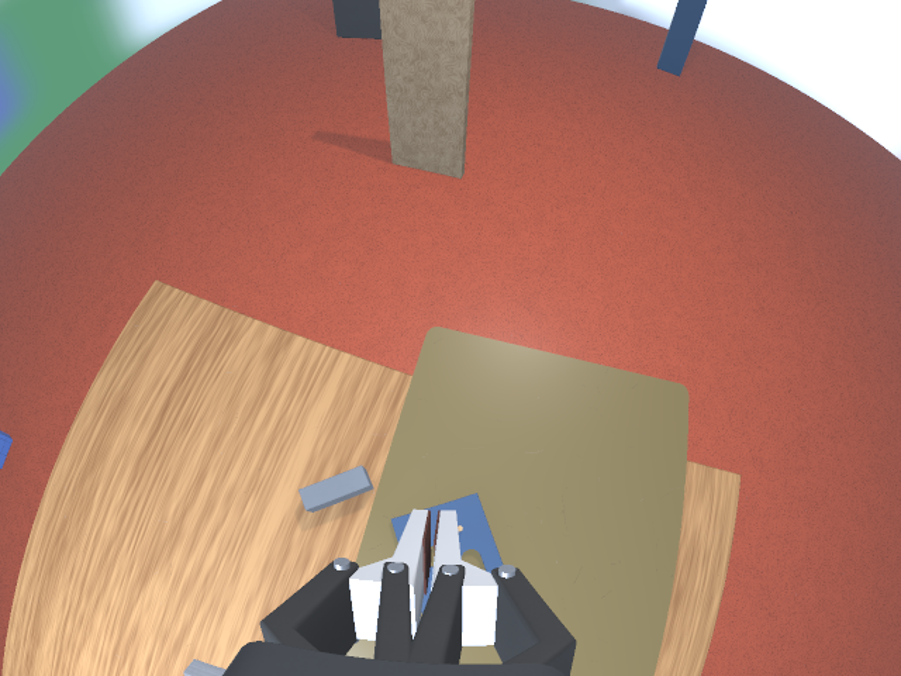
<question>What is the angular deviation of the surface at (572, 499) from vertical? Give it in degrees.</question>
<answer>90</answer>
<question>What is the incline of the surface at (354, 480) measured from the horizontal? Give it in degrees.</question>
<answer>1</answer>
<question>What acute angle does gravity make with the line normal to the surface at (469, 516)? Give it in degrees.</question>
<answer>0</answer>
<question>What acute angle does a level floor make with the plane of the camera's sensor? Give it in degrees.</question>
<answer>28</answer>
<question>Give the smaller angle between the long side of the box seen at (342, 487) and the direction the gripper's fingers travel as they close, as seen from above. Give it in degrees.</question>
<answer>26</answer>
